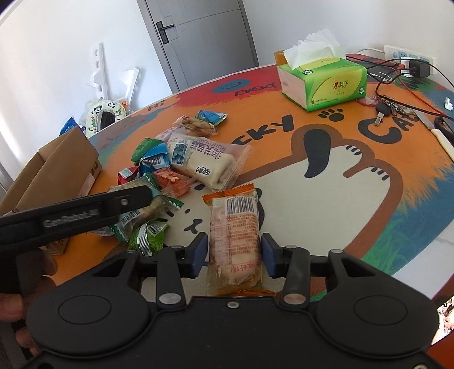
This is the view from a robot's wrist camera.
Q: Moving the barcode so it sits at the long white cake packet: farther from the camera, or closer to the camera?
A: Farther
Q: Hey, can you tell me if the long white cake packet is wider than 0.8 inches? Write 1 for yes and 0 for no.
A: 1
